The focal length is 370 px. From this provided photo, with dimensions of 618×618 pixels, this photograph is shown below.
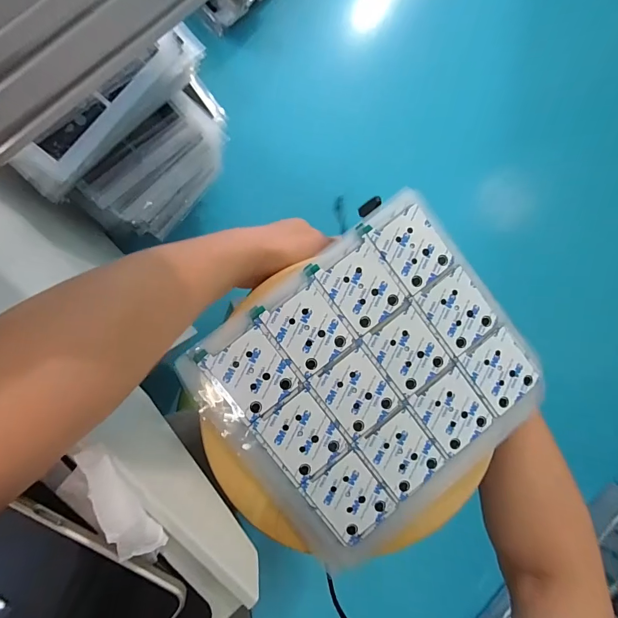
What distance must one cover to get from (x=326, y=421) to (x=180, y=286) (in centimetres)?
17.2

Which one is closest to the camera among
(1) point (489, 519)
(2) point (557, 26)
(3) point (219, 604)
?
(3) point (219, 604)

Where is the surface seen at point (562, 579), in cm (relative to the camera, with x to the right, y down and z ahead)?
(22.9, 24.4, 33.7)

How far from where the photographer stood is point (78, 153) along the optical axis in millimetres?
431

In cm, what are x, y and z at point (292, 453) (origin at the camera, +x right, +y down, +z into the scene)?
(-1.5, 12.6, 32.5)

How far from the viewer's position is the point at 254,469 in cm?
33.0

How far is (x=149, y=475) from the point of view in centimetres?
29.1

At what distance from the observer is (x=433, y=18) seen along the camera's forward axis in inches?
68.29

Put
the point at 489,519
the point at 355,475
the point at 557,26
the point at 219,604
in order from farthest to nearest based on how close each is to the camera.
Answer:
the point at 557,26
the point at 489,519
the point at 355,475
the point at 219,604

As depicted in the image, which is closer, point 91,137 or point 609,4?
point 91,137

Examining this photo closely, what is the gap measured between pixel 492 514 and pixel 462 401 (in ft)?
0.529

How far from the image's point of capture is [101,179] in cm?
56.6

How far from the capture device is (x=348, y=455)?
1.089 ft

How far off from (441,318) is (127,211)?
1.684 feet

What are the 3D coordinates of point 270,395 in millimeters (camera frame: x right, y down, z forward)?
(-33, 75, 324)

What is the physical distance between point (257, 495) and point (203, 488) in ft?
0.160

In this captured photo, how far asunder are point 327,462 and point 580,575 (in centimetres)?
25.1

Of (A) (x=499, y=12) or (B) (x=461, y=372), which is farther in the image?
(A) (x=499, y=12)

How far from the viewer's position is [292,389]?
0.326 meters

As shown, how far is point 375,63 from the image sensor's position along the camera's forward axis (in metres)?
1.862

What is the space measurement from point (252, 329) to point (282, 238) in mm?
89

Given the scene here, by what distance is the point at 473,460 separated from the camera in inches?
13.89

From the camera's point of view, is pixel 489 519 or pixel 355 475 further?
pixel 489 519
